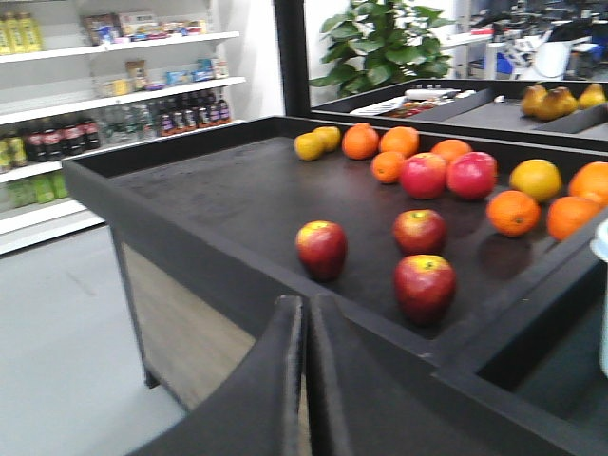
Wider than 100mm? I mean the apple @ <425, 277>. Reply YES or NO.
NO.
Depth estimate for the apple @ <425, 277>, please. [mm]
The camera is 545mm from the apple @ <425, 277>.
